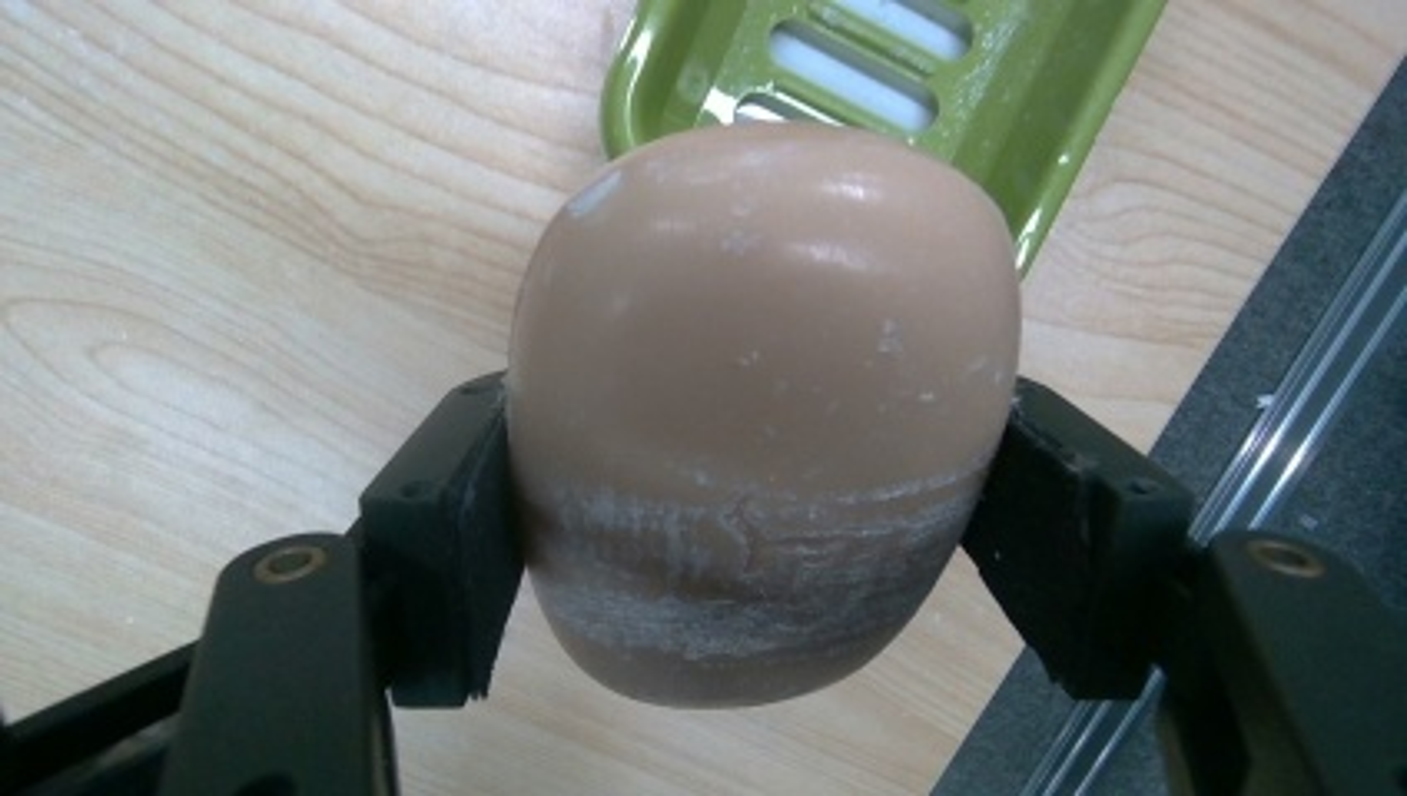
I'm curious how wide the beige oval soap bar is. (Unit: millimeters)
Around 57 millimetres
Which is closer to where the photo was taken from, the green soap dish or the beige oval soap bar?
The beige oval soap bar
